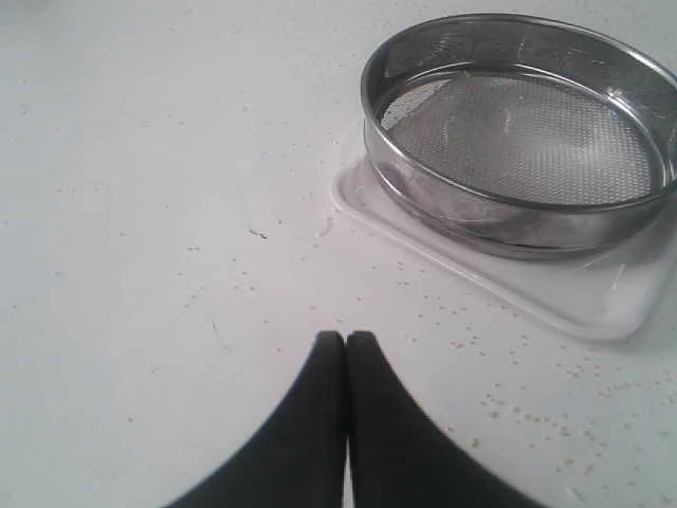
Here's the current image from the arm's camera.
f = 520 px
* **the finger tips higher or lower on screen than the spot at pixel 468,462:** higher
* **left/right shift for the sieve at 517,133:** right 0.127 metres
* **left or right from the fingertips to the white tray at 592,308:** right
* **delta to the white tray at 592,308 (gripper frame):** right 0.133 metres / down 0.063 metres / forward 0.143 metres
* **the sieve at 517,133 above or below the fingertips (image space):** above
